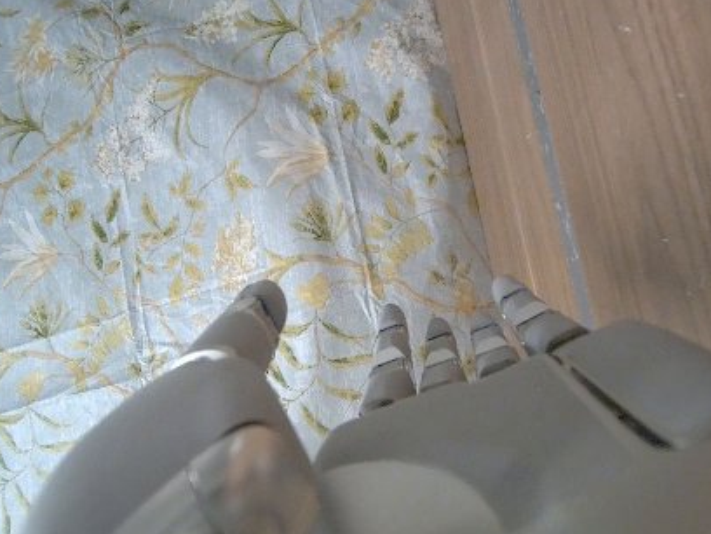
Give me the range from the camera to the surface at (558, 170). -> 25.0 centimetres.
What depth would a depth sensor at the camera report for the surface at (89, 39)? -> 65.9 centimetres.
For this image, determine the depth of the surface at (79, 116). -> 64.4 centimetres.
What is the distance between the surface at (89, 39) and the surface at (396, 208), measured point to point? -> 55.3 centimetres.
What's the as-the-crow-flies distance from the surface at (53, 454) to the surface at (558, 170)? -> 69.1 centimetres.
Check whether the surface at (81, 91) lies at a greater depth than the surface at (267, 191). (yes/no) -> Yes.
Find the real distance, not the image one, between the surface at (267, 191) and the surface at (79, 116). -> 34.6 centimetres.
